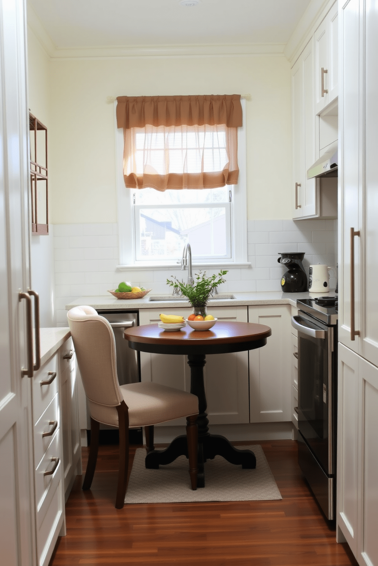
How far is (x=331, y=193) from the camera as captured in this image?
3.57 m

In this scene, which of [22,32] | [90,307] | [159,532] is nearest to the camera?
[22,32]

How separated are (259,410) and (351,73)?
7.77 ft

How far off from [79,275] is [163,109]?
1.45 m

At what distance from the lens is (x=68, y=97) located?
4148 mm

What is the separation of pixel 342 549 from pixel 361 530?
396mm

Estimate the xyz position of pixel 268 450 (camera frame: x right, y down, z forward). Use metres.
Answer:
(0.53, 1.12, 3.55)

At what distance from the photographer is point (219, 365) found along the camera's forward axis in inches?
145

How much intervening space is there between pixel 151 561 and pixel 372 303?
1436 mm

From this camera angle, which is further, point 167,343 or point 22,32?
point 167,343

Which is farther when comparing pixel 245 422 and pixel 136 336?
pixel 245 422

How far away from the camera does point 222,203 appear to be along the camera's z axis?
4273mm

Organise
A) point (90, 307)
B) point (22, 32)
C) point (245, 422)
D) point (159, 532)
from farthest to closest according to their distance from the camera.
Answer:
point (245, 422) → point (90, 307) → point (159, 532) → point (22, 32)

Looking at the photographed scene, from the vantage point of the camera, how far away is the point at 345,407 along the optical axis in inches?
89.1

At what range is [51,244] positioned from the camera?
408 cm

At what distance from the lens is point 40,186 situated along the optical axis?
12.4 feet

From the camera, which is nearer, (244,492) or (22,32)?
(22,32)

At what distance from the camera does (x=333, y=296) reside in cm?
330

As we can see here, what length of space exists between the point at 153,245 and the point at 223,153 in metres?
0.91

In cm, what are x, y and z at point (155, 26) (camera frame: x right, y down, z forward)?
(-24, -181, 373)

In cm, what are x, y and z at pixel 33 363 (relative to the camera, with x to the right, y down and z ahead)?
(-57, 29, 194)

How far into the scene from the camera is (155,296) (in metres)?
4.07

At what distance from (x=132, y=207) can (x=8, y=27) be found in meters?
2.60
